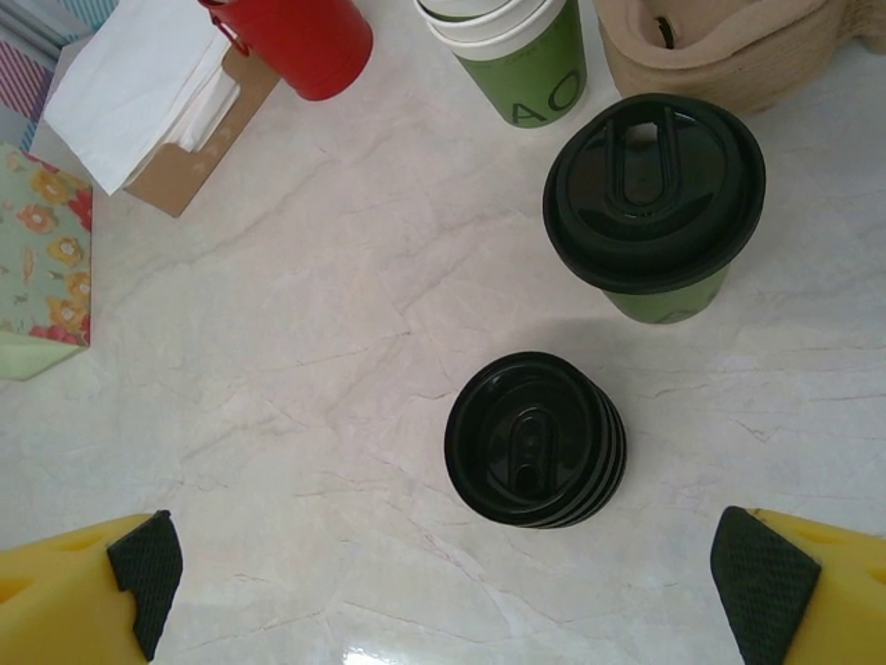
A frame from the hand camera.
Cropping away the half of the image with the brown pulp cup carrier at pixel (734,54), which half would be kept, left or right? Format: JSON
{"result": "left"}
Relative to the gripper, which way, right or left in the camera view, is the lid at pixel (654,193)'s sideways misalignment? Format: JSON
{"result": "right"}
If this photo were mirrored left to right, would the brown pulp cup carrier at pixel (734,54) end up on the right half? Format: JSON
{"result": "no"}
